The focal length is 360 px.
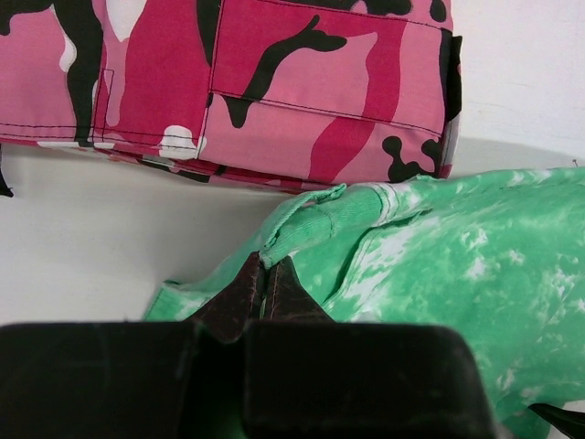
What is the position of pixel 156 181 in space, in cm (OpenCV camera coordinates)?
(-10.5, -3.4, 29.3)

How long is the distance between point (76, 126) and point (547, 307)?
16.09 inches

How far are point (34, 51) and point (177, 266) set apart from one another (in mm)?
174

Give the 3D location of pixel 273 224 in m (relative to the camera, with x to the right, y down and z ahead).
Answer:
(-0.005, 0.001, 0.143)

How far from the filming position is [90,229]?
0.287m

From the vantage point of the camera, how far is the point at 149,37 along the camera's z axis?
0.730ft

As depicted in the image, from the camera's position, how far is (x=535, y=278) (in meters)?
0.320

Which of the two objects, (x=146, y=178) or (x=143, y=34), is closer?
(x=143, y=34)

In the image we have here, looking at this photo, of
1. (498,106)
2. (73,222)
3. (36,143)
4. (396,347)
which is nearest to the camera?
(396,347)

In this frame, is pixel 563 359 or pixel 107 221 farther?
pixel 563 359

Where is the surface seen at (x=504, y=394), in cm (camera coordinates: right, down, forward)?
(20.6, 16.1, 33.4)

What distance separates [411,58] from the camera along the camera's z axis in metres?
0.231

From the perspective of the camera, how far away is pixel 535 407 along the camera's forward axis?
0.332 meters

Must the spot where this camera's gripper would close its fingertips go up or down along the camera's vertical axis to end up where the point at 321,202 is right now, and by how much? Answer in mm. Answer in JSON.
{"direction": "up", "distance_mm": 26}

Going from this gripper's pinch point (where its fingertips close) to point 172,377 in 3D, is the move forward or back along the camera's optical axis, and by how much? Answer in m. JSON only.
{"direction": "back", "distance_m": 0.113}

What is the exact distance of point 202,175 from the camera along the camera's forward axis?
0.254 metres

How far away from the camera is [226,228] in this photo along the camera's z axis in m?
0.301

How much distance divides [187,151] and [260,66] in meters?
0.072

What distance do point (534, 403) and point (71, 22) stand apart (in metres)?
0.484

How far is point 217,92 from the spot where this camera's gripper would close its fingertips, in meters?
0.132

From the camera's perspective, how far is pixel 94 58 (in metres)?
0.219

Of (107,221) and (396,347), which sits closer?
(396,347)

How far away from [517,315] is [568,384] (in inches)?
3.51

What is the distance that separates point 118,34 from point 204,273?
0.181 meters

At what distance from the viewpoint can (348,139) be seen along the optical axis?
23.5 centimetres

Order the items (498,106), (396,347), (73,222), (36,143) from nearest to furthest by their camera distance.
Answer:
(396,347), (36,143), (73,222), (498,106)

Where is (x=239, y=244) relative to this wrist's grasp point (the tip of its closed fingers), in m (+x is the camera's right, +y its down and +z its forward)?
(-0.034, 0.001, 0.154)
